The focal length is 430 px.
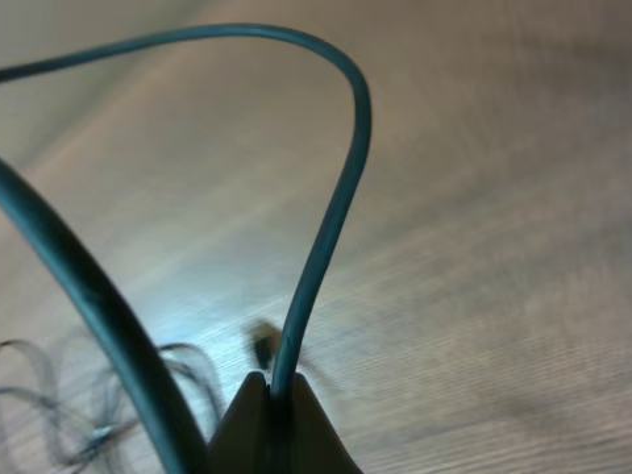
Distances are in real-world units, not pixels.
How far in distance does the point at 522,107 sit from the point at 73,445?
40.1 centimetres

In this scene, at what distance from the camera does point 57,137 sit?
39.6cm

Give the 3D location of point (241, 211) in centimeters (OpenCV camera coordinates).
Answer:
(-5.2, -1.8, 29.3)

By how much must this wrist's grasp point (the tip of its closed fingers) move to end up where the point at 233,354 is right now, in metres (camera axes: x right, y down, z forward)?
(-0.046, 0.044, 0.186)

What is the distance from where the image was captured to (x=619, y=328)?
0.658 ft

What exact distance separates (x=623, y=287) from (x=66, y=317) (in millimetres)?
390

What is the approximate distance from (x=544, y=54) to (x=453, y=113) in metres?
0.051

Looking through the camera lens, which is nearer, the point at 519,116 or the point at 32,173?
the point at 519,116

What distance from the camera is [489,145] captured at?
23.3 cm

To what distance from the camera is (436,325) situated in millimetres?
232

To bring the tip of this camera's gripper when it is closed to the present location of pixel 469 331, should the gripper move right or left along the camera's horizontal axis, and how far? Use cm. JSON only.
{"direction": "right", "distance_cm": 8.6}

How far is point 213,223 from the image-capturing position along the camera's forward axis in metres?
0.302

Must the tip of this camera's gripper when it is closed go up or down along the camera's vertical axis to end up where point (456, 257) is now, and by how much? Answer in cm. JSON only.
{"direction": "up", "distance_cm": 2.4}

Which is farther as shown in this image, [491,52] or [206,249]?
[206,249]

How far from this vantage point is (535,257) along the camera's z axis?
218 millimetres

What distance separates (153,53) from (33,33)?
90 millimetres

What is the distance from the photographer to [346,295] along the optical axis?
25.4 centimetres

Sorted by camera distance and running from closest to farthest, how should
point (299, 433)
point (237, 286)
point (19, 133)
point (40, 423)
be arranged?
1. point (299, 433)
2. point (237, 286)
3. point (40, 423)
4. point (19, 133)

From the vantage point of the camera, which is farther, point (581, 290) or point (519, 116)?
point (519, 116)

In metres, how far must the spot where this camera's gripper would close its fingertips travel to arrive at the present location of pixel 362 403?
0.162

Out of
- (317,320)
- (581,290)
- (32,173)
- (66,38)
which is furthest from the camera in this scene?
(32,173)

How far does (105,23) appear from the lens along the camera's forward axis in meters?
0.315

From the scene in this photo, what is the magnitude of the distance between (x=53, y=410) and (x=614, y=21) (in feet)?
1.532

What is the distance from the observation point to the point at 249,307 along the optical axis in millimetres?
280

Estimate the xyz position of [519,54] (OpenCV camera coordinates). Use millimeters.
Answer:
(106, -96, 233)

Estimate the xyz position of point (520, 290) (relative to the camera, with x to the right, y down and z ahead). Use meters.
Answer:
(0.100, 0.026, 0.218)

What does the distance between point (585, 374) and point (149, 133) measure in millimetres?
329
